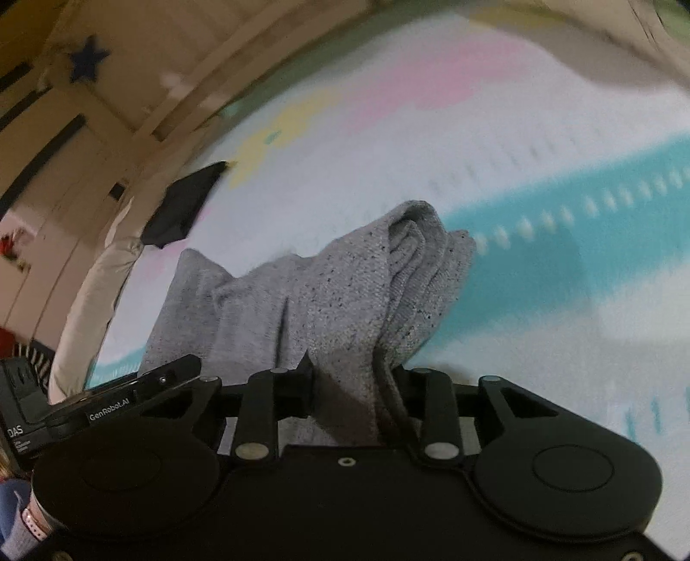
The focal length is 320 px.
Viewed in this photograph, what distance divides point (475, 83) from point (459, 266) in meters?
0.28

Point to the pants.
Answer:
[327, 302]

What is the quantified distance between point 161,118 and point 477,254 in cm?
136.5

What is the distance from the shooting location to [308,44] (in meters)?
0.83

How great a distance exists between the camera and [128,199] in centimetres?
93.4

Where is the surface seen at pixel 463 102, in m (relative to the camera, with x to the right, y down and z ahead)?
(0.122, -0.200, 0.293)

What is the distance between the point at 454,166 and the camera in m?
0.25

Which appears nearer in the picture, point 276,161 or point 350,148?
point 350,148

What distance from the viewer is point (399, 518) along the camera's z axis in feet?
0.14

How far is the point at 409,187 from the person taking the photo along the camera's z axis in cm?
27.0

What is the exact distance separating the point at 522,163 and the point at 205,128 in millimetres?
1170

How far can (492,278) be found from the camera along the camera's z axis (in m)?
0.18

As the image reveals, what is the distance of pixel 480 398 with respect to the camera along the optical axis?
85 mm

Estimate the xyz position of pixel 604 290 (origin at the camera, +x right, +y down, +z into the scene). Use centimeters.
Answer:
(14.0, 0.2, 13.6)

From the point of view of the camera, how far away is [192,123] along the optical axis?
1027mm

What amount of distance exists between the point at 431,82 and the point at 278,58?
0.78 m

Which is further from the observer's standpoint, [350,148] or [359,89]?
[359,89]
